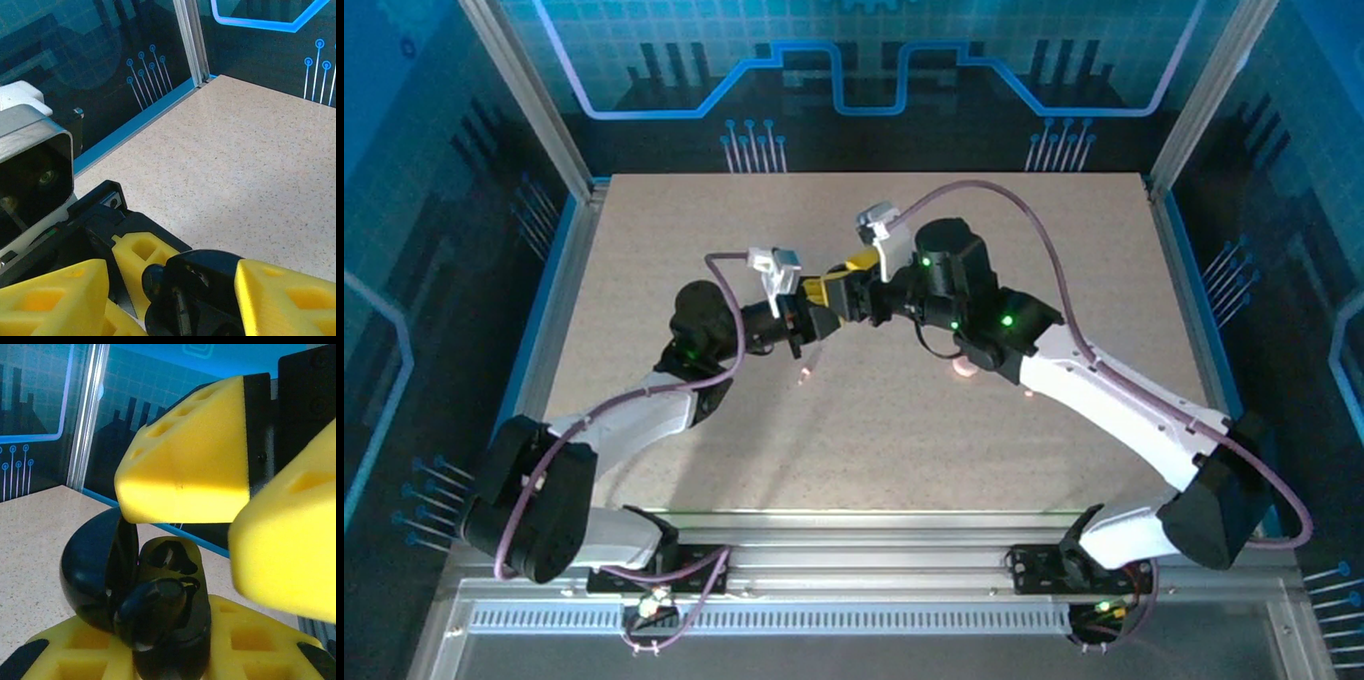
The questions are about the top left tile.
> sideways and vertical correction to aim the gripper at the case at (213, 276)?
1.5 cm to the right, 0.5 cm down
